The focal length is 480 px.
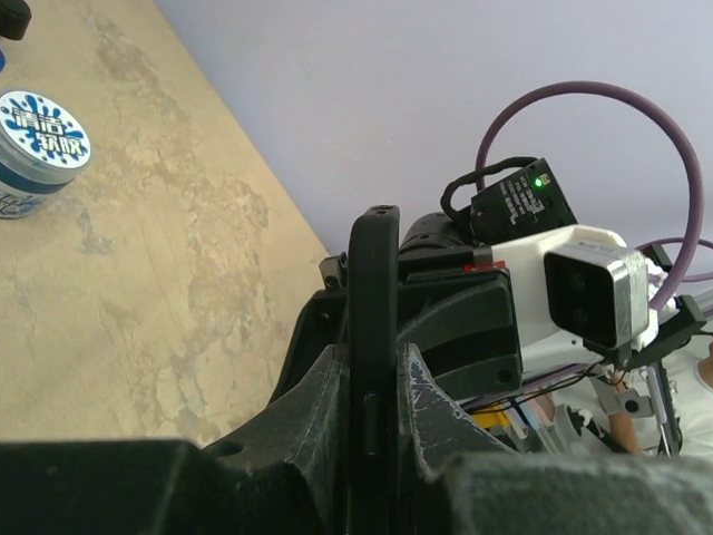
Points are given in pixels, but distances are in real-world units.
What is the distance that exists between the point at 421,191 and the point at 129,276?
44.1cm

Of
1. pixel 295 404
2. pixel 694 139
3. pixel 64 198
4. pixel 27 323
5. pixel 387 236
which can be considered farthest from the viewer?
pixel 694 139

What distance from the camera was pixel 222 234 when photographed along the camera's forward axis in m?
0.56

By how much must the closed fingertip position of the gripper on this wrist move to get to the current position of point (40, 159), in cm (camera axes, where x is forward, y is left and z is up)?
(17.8, 20.8, 9.6)

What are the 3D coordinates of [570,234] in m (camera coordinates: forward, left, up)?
(0.224, -0.105, 0.016)

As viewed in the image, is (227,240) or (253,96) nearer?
(227,240)

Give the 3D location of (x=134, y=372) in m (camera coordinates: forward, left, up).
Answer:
(0.393, 0.174, -0.083)

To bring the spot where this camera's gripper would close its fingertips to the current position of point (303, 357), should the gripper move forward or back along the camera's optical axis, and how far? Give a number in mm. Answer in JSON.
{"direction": "forward", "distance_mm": 73}

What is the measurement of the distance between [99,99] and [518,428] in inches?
32.35

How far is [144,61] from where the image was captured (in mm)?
590

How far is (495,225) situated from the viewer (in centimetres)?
28.2

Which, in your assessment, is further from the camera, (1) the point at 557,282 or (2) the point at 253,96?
(2) the point at 253,96

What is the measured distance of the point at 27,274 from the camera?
36.0 centimetres

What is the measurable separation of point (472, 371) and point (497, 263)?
0.05 meters

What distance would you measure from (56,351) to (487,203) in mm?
311

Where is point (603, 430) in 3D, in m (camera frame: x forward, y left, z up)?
(1.307, -0.711, -0.470)

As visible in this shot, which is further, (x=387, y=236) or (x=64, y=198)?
(x=64, y=198)

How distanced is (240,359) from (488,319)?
13.67 inches

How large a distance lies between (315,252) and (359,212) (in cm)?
9.8

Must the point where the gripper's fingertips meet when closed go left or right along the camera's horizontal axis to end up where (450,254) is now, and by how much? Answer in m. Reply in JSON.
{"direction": "right", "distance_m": 0.041}

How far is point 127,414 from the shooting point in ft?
1.22

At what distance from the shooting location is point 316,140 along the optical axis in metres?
0.73

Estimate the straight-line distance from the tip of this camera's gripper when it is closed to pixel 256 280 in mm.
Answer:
451

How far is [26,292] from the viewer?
1.159 feet

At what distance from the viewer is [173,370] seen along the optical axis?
0.42 meters

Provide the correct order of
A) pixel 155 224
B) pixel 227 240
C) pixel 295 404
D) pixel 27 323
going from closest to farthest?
pixel 295 404
pixel 27 323
pixel 155 224
pixel 227 240

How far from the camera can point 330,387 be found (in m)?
0.10
